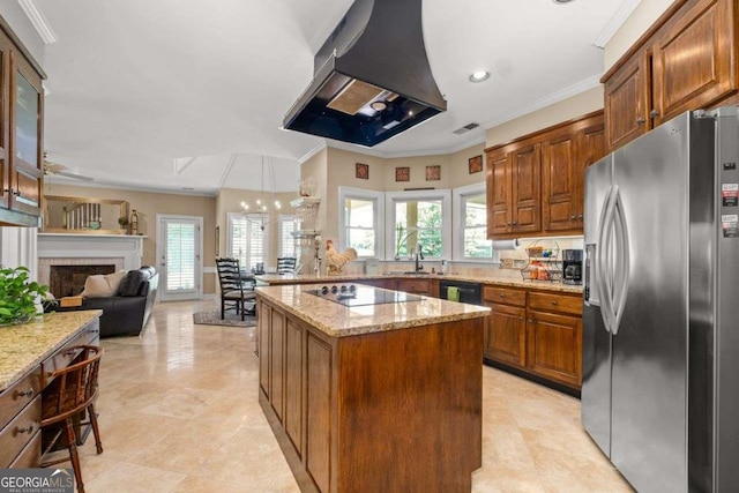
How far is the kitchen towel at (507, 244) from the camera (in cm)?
407.8
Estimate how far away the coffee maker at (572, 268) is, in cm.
311.7
